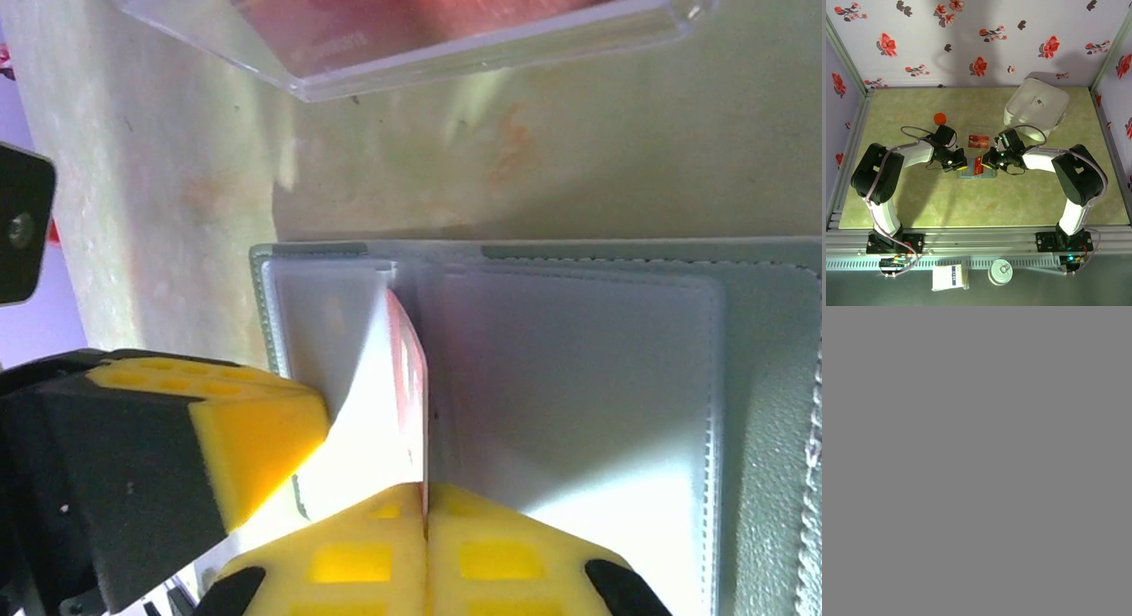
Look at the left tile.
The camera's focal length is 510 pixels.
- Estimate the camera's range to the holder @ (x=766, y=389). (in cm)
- Around 7.4 cm
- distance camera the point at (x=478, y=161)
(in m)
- Around 0.104 m
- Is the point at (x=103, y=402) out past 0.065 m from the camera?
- Yes
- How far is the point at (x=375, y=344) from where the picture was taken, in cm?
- Around 13.7 cm
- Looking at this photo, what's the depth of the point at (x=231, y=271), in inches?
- Around 8.2 in
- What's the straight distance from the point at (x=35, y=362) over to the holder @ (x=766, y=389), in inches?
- Around 6.9 in
